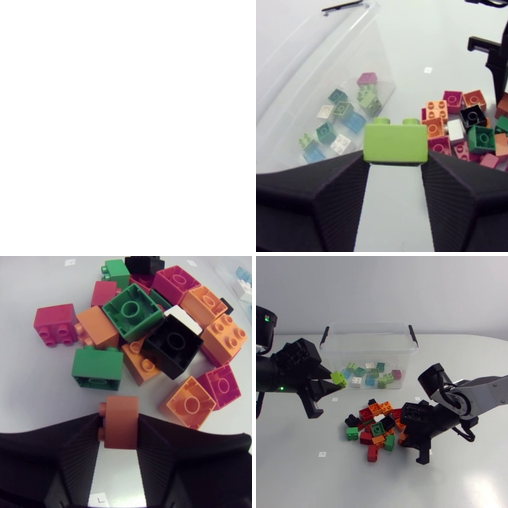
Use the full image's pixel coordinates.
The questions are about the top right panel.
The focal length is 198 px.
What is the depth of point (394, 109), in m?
0.37
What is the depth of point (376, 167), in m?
0.31
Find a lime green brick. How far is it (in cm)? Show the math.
Location: (396, 141)
Edge pixels: (363, 140), (427, 143)
Apparent size = √((427 − 363)² + (143 − 140)²) = 64 px
Actual size ≈ 3.0 cm
Depth = focal length × actual size / apparent size = 198 × 3.0 / 64 = 9.3 cm
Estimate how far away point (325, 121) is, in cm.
25.1
